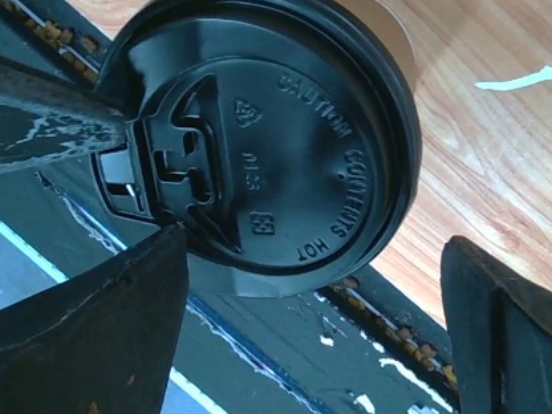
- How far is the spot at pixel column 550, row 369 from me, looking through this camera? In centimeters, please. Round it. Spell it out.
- Seven centimetres
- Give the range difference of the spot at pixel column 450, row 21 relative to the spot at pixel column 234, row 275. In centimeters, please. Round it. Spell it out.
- Four centimetres
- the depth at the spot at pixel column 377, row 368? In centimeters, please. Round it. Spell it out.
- Thirty centimetres
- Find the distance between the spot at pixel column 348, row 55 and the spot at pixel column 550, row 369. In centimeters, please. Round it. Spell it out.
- Eight centimetres
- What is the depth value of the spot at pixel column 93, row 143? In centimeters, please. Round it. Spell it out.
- Fourteen centimetres
